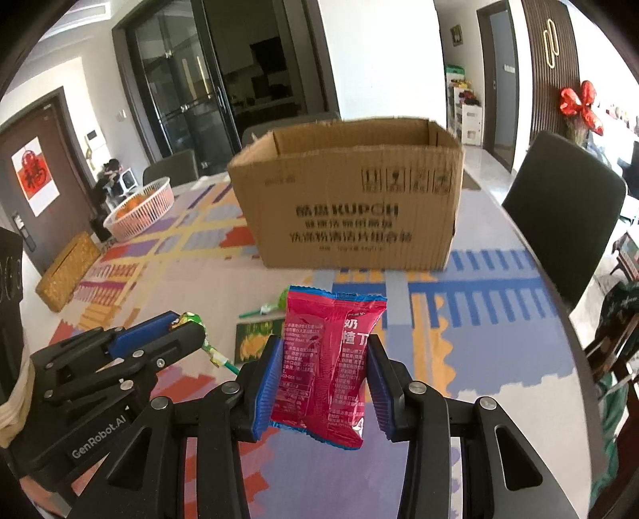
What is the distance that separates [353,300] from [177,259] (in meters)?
0.394

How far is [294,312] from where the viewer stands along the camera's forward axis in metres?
0.121

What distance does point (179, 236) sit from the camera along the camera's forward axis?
0.454 metres

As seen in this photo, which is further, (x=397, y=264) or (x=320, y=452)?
(x=397, y=264)

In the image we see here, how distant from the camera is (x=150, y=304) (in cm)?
32.1

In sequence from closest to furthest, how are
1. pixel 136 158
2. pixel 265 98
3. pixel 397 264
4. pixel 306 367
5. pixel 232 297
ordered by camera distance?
pixel 306 367, pixel 397 264, pixel 232 297, pixel 136 158, pixel 265 98

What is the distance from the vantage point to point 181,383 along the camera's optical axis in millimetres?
221

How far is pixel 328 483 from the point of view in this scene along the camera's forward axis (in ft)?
0.461

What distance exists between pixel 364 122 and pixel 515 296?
291 millimetres

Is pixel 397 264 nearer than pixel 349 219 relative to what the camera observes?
No

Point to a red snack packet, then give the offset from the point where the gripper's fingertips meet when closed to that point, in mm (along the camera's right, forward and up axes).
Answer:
[326,367], offset (0, -26, -4)

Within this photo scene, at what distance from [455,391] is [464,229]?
240 mm

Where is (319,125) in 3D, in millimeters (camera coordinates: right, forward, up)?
(-5, 297, 207)

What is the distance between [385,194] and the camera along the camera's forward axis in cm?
21.1

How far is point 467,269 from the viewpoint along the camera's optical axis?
26.5 centimetres

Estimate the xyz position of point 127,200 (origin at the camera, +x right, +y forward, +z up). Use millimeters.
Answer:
(-675, 620, 258)

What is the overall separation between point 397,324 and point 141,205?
2.123ft

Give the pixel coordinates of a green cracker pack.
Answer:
[260, 339]

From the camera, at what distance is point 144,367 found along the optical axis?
8.5 cm
